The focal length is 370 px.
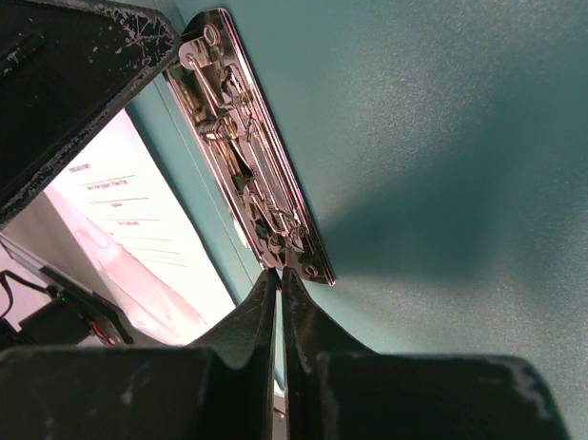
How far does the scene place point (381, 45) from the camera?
3.48 inches

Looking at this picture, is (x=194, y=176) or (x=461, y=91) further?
(x=194, y=176)

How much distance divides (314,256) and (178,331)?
20.4 centimetres

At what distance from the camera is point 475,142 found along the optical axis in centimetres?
8.8

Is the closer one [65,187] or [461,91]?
[461,91]

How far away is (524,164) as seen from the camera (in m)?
0.085

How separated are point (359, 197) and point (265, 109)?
4.0 centimetres

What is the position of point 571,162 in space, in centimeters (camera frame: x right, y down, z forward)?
(5.8, -1.2, 7.9)

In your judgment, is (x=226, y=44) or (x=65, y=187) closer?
(x=226, y=44)

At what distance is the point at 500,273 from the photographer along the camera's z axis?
103 mm

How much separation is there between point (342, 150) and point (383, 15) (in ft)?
0.123

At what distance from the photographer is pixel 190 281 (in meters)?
0.232

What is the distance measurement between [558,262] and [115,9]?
0.438 ft

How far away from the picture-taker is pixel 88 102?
102 millimetres

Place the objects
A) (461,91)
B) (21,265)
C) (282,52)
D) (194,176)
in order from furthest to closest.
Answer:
(21,265) → (194,176) → (282,52) → (461,91)

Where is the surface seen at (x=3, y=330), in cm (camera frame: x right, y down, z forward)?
(-31.7, 12.1, 40.3)

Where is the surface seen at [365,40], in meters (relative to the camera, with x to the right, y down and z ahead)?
(0.017, -0.043, 0.090)

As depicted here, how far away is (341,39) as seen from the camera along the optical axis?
3.67 inches

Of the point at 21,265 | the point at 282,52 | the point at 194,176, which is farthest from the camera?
the point at 21,265

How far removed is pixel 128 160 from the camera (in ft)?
0.625

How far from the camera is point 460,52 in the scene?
8.0 cm

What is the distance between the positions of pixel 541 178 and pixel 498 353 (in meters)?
0.062
